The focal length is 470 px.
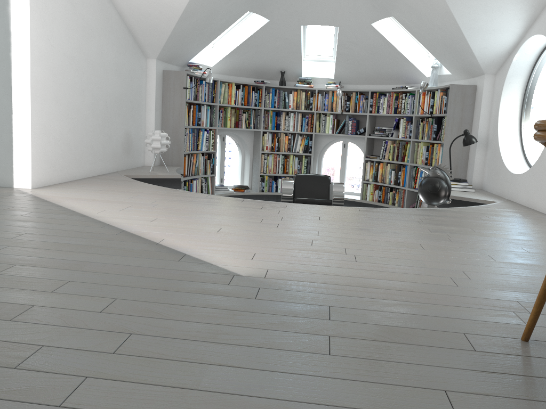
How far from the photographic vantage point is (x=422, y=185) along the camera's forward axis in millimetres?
4968

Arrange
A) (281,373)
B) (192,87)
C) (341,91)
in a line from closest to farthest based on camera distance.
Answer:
(281,373), (192,87), (341,91)

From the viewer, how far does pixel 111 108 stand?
5516mm

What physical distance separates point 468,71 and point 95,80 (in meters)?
4.74

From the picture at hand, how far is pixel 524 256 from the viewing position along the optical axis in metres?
2.74

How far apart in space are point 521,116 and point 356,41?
2.79 meters

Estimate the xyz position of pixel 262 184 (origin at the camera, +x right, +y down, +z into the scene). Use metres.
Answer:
(-0.19, -0.10, 8.40)

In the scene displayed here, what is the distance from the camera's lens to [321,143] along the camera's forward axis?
8709 mm

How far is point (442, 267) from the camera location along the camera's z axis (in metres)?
2.42

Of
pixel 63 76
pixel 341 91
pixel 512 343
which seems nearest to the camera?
pixel 512 343

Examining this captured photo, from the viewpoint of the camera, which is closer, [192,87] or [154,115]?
[154,115]

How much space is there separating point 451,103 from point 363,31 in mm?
1787

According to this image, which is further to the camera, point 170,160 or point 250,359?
point 170,160

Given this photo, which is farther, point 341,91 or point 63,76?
point 341,91

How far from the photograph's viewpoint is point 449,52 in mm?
6198

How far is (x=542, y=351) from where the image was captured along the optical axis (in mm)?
1522

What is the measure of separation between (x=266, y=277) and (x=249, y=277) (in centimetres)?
8

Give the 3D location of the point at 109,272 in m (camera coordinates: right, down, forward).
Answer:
(-0.70, 0.35, 2.04)

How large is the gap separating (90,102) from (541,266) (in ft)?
14.4

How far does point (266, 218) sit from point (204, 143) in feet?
14.1

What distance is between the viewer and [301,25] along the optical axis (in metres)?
7.32

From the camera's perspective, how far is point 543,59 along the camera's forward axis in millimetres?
16741

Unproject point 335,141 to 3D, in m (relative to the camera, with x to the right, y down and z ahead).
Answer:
(1.15, -0.90, 8.75)
